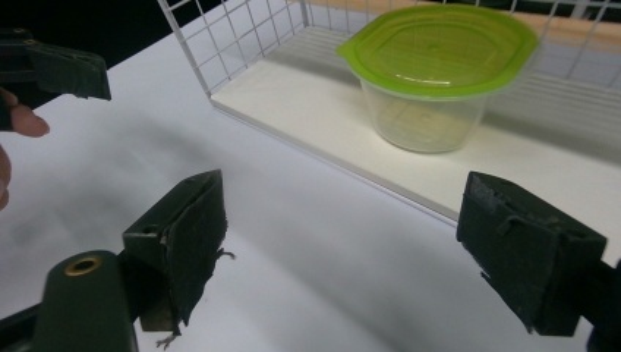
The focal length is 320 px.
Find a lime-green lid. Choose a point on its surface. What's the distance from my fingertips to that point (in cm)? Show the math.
Where the fingertips would meet: at (335, 194), depth ≈ 11.2 cm
Lime-green lid: at (434, 52), depth ≈ 19.6 cm
Ahead = object depth - fingertip depth = 19.6 - 11.2 = 8.4 cm
Right of the fingertips ≈ 6.8 cm
Down from the fingertips ≈ -8.3 cm
Straight-line distance = √(ahead² + right² + down²) = √(8.4² + 6.8² + (-8.3)²) = 13.6 cm
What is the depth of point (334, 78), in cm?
29.5
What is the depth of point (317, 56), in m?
0.324
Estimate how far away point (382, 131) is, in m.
0.222
